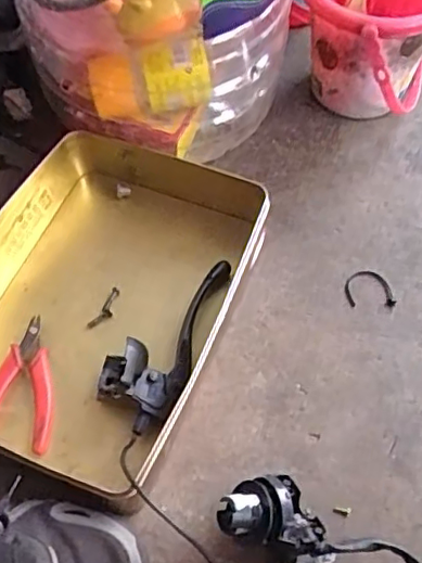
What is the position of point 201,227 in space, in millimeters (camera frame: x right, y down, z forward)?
(-10, -53, 645)

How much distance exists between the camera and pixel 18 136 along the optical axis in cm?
69.5

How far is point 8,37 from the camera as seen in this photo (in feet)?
2.253

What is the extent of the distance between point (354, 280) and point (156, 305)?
185mm

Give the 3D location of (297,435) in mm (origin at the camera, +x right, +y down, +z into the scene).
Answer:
(72, 128, 519)

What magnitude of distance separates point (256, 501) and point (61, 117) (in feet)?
1.359

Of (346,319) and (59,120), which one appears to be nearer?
(346,319)

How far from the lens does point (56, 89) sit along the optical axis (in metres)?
0.610

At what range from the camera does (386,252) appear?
0.614 m

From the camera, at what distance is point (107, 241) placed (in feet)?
2.093

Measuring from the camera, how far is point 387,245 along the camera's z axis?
0.619m

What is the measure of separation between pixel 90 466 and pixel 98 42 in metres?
0.348

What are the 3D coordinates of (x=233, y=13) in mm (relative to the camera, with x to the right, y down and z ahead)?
(18, -209, 523)

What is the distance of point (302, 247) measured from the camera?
62.4 centimetres

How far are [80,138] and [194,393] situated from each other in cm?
27.1

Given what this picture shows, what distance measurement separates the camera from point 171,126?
61.4cm

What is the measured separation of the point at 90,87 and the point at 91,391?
267 mm

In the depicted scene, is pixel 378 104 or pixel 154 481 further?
pixel 378 104

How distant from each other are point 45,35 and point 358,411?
417mm

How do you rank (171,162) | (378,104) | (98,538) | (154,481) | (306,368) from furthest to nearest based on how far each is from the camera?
(378,104) → (171,162) → (306,368) → (154,481) → (98,538)

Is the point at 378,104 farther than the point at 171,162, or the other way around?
the point at 378,104

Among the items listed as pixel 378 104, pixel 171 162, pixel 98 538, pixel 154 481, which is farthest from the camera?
pixel 378 104

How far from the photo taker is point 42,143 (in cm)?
68.5
